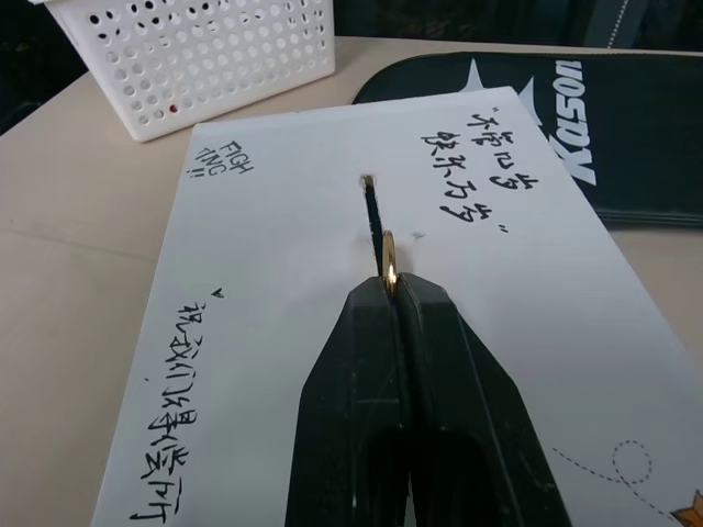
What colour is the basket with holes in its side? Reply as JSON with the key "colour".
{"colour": "white"}
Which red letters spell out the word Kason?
The letters spelling Kason are white or silvery, not red.
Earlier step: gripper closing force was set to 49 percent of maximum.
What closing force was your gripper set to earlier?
49 percent of maximum
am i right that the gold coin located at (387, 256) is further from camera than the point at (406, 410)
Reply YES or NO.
YES
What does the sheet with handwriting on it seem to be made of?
Paper
